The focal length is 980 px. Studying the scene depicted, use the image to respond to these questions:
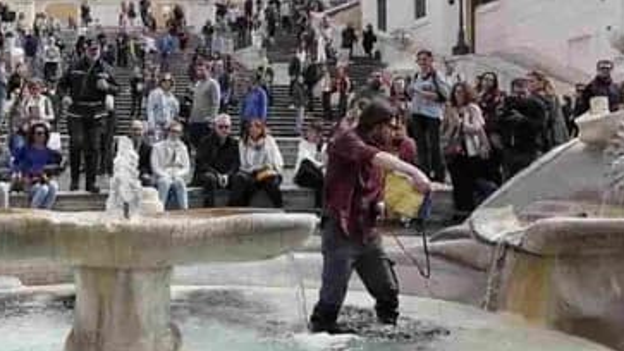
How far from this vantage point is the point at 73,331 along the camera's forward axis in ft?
16.6

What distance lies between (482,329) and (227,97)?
45.8 feet

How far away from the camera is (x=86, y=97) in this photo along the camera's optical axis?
13.3 meters

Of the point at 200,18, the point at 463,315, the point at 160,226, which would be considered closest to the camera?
the point at 160,226

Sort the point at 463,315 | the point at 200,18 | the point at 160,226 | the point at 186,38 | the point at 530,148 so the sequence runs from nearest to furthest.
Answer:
the point at 160,226 → the point at 463,315 → the point at 530,148 → the point at 186,38 → the point at 200,18

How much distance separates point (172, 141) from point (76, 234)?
26.1 ft

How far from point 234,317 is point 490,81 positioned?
710 centimetres

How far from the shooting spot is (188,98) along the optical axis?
58.6 ft

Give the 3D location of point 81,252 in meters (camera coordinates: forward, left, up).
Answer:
(4.44, 1.06, -0.35)

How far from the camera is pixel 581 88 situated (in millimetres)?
13407

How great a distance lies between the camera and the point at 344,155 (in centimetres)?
578

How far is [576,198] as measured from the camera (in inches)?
278

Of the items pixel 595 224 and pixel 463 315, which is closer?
pixel 595 224

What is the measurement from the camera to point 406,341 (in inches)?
223

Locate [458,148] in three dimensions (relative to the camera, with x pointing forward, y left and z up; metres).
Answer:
(11.25, -1.66, 0.30)

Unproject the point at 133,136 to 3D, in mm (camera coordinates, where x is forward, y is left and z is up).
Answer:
(13336, 2465, 533)

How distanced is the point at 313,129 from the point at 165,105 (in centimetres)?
218

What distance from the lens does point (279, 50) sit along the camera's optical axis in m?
33.5

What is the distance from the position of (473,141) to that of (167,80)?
503cm

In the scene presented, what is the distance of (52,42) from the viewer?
30.6 m

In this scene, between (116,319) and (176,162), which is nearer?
(116,319)

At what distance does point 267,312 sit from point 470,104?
17.2ft

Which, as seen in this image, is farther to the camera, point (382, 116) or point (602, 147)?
point (602, 147)
